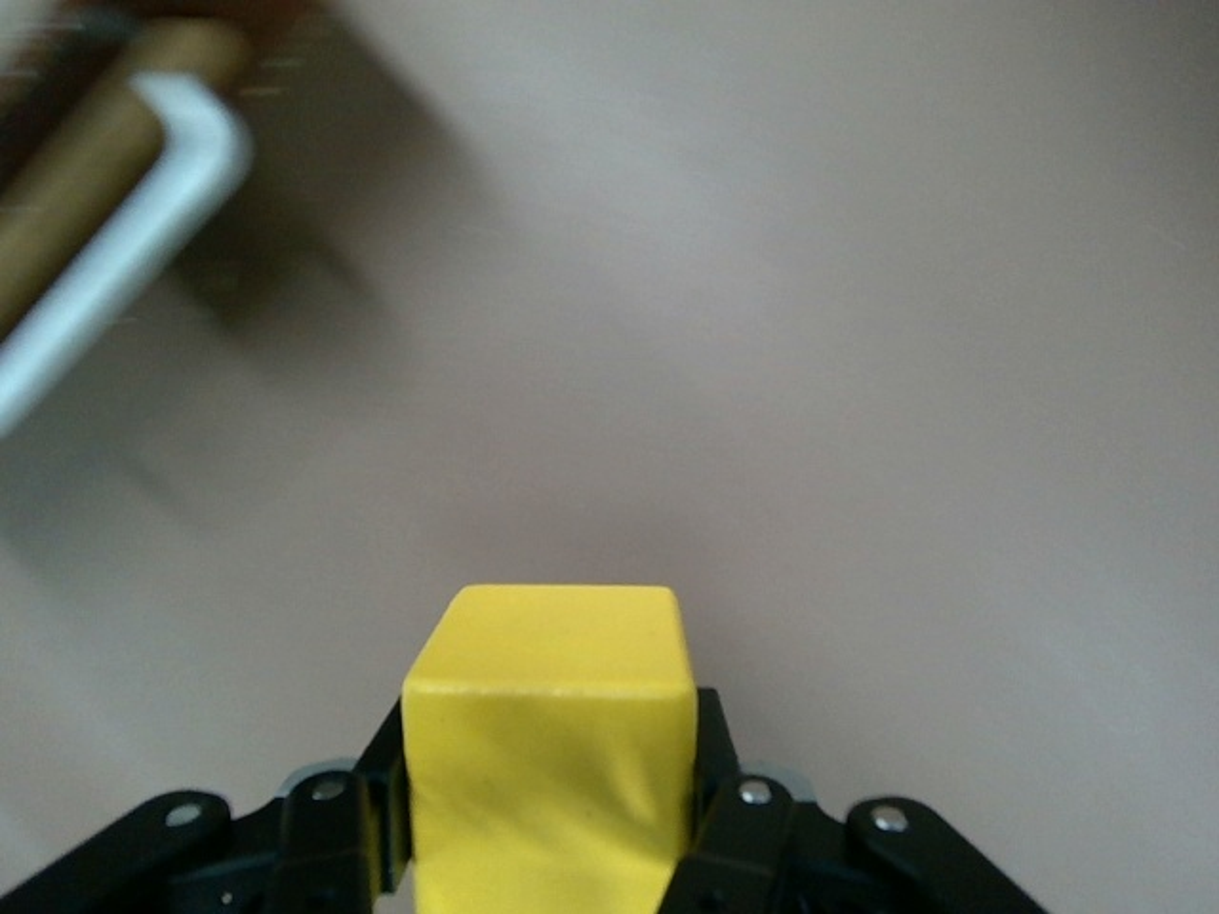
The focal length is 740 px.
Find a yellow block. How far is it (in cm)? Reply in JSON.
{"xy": [553, 705], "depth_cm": 12.3}
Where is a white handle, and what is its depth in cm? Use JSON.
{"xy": [200, 166], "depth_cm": 26.8}
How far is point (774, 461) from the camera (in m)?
0.388
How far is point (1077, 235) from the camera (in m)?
0.363
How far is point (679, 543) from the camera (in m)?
0.397
